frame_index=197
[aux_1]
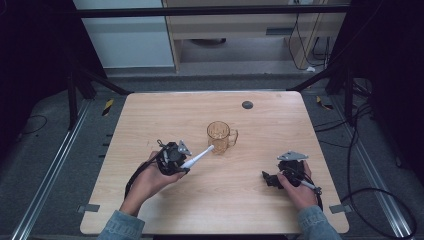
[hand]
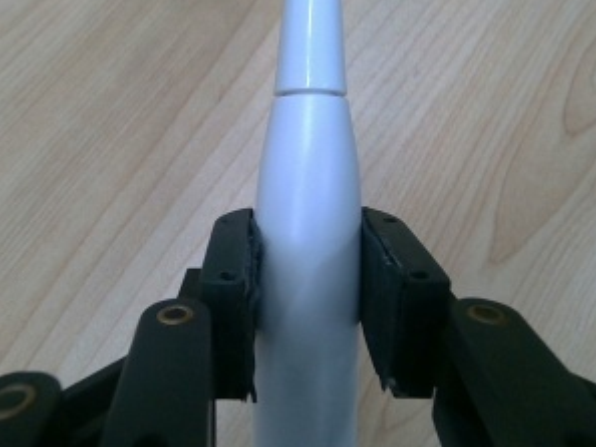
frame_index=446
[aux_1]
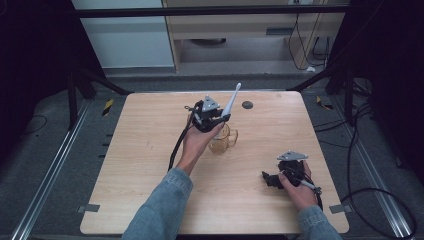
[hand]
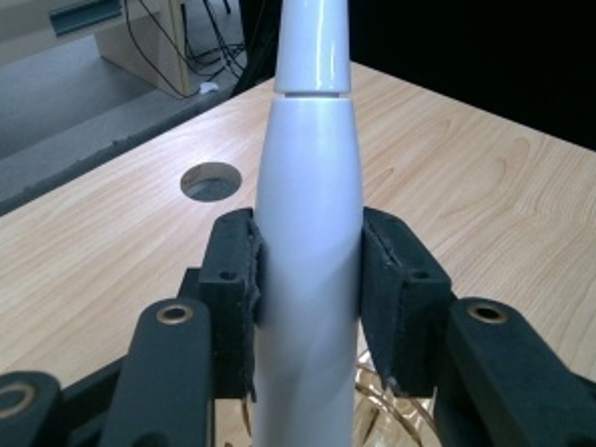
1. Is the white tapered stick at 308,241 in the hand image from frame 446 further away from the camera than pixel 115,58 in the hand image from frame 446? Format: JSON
{"answer": false}
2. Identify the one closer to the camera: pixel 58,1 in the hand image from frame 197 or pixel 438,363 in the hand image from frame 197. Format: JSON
{"answer": "pixel 438,363 in the hand image from frame 197"}
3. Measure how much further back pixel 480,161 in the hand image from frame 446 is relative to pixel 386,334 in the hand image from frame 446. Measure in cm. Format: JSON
{"answer_cm": 29.2}
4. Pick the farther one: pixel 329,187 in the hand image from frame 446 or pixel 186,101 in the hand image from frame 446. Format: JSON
{"answer": "pixel 186,101 in the hand image from frame 446"}
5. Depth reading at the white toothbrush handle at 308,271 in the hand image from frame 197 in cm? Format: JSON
{"answer_cm": 9.0}
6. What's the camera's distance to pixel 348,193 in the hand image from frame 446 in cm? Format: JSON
{"answer_cm": 9.4}
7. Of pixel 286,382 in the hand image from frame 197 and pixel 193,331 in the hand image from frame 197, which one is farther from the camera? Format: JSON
{"answer": "pixel 286,382 in the hand image from frame 197"}
